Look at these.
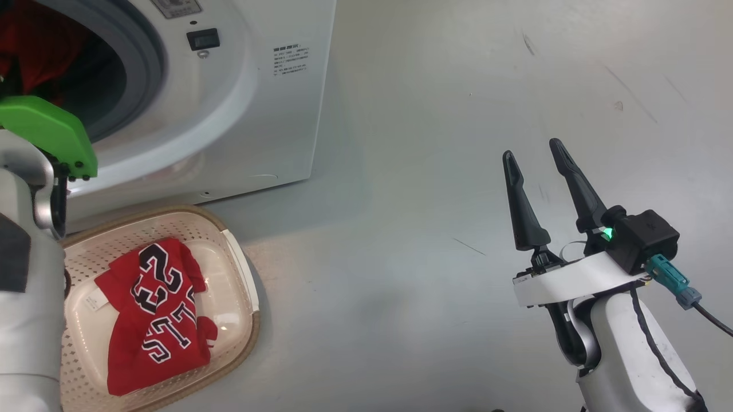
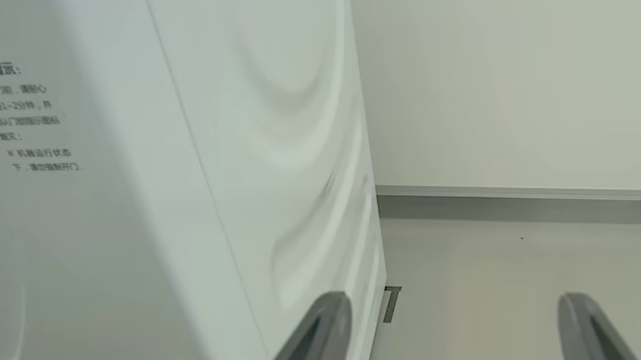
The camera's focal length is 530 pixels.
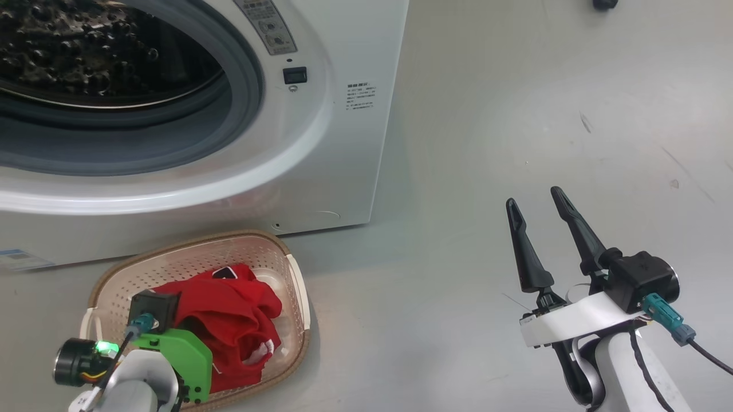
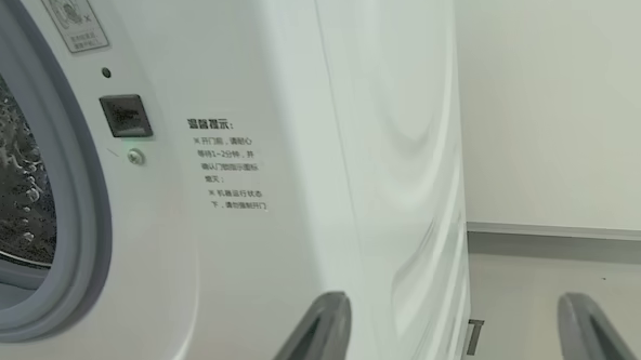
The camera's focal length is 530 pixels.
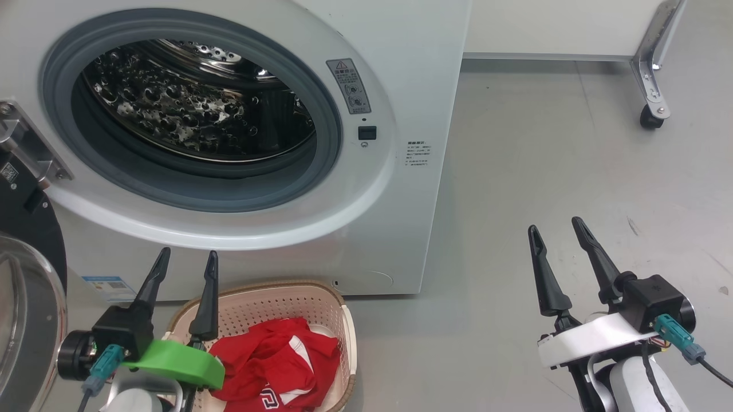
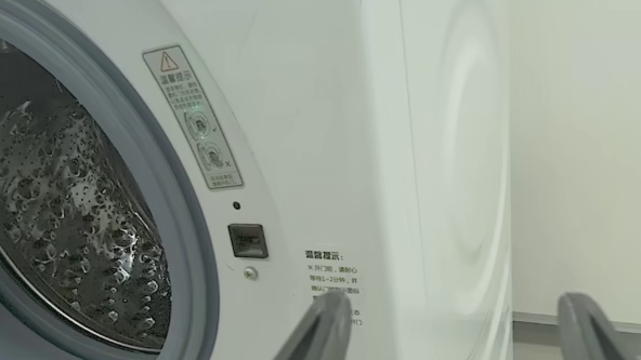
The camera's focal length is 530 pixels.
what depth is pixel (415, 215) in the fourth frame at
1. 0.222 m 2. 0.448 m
2
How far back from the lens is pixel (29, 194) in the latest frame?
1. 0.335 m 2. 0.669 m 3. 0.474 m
2
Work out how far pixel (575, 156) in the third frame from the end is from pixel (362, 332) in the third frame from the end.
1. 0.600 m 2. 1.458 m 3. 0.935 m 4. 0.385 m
1
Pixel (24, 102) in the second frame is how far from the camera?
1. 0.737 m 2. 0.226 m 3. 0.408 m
2
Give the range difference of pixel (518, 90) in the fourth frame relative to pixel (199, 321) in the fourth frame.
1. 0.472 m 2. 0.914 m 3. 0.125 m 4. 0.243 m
1
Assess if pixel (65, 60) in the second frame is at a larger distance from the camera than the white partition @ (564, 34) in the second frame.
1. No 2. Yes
1
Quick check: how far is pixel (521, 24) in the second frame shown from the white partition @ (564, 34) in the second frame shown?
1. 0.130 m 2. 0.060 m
2
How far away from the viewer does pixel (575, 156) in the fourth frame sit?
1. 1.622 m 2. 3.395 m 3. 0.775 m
3
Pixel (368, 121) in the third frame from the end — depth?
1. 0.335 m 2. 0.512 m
1
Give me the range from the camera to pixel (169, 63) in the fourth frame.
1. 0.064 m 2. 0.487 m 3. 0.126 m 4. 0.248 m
4
